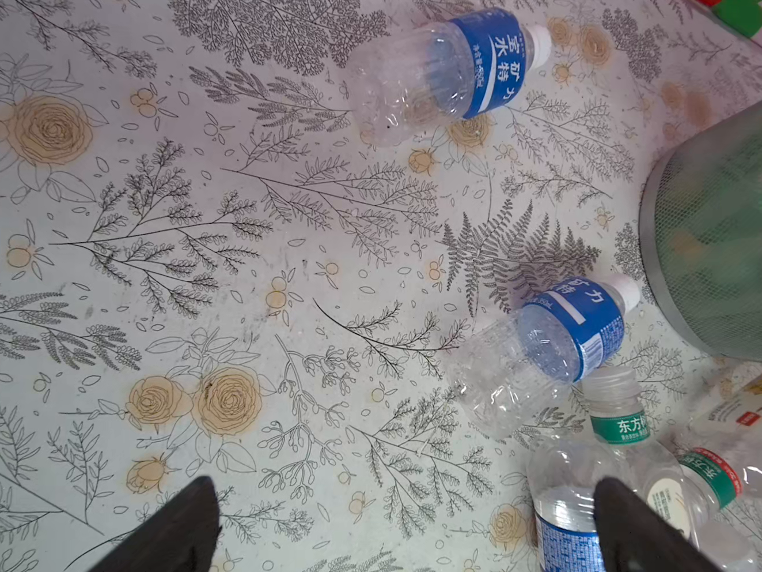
[request] What lateral offset separates the green-printed label at pixel (618,429) from the gripper's fingertips? (Unit: inches) No need to be exact.
[reply] right by 6 inches
[request] Tell me the end-effector-frame translation to the blue-labelled bottle at pixel (438,74). (Unit: inches) No need to be exact.
[reply] right by 1 inch, then up by 3 inches, then forward by 9 inches
[request] Please report the distance between the lens and the green-printed label at pixel (618,429). (Unit: inches) No need to be exact.
[reply] 12 inches
